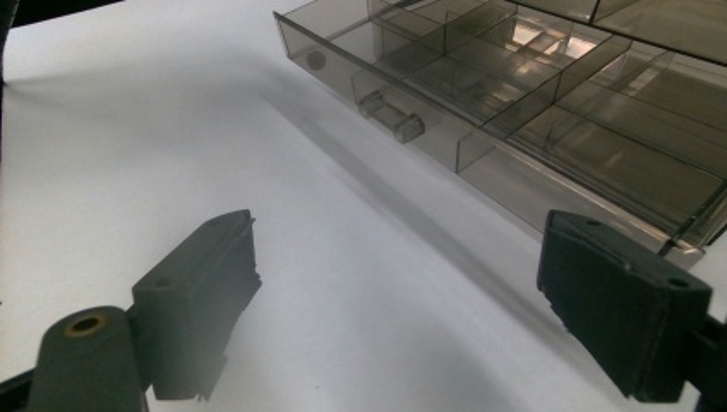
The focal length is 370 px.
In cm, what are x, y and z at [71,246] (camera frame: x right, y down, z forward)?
(-14.8, 2.0, 18.8)

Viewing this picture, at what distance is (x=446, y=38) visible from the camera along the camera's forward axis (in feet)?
0.74

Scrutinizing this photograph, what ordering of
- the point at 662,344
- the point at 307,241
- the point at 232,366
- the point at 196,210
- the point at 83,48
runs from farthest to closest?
the point at 83,48 → the point at 196,210 → the point at 307,241 → the point at 232,366 → the point at 662,344

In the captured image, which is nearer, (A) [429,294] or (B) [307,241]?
(A) [429,294]

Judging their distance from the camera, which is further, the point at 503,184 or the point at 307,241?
the point at 307,241

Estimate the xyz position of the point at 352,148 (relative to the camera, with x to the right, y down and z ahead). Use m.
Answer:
(-0.006, -0.035, 0.221)

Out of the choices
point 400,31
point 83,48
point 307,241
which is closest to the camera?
point 307,241

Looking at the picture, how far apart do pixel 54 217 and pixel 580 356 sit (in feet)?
0.86

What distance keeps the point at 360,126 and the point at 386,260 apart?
4.00 inches

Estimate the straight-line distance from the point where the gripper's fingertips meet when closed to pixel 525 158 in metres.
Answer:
0.06

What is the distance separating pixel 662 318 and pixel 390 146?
0.559ft

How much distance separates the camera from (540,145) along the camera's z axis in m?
0.20

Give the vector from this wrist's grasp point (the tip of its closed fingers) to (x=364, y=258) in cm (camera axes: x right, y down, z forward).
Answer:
(-0.8, 1.5, 5.6)

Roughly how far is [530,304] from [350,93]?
13.1 cm

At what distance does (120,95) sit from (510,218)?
0.29 meters

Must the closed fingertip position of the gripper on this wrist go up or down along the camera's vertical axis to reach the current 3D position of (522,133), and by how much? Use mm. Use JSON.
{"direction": "up", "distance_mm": 48}

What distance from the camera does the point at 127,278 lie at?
6.76 inches

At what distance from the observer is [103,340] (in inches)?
2.36

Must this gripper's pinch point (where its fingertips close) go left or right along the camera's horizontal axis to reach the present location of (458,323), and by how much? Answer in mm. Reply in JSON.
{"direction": "right", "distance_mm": 28}

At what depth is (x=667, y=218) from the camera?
0.16 meters

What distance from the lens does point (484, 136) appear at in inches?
5.27

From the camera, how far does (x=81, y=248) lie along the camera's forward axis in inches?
7.36

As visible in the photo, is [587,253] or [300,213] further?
[300,213]

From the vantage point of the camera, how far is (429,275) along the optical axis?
0.523 feet

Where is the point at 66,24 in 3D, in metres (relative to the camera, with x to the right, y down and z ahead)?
(-0.323, -0.198, 0.403)

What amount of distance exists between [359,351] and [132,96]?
0.872 ft

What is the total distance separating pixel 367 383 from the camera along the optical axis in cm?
13.2
